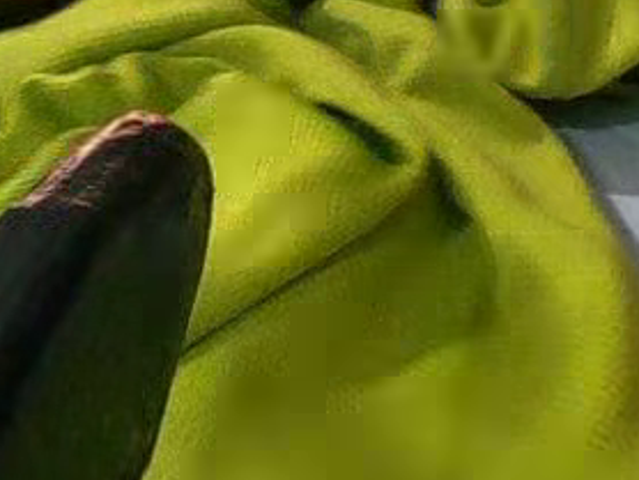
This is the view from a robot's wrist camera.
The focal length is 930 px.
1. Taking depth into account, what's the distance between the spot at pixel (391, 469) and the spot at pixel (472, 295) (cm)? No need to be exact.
around 4 centimetres
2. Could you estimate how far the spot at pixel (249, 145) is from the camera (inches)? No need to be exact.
around 7 inches
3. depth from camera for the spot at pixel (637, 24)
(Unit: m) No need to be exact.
around 0.22 metres
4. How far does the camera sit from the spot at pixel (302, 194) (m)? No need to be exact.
around 0.17 metres
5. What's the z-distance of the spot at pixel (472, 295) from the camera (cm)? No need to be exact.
around 18 centimetres
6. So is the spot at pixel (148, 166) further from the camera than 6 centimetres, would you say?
yes
